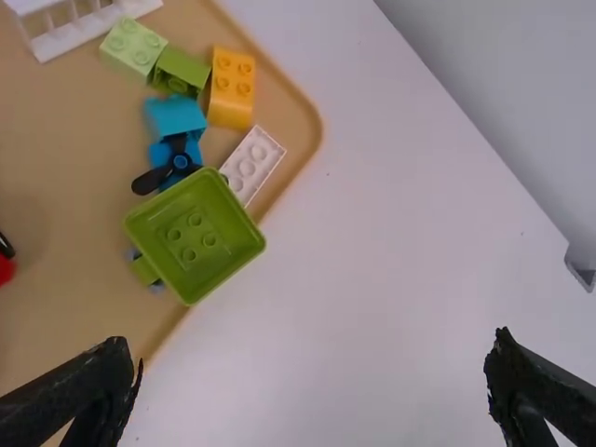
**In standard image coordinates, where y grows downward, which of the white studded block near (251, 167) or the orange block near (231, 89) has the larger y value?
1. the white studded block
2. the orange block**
1

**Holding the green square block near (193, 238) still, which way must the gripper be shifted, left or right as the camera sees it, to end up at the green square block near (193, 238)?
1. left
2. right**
1

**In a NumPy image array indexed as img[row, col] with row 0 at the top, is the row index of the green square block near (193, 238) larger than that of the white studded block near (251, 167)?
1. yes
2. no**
1

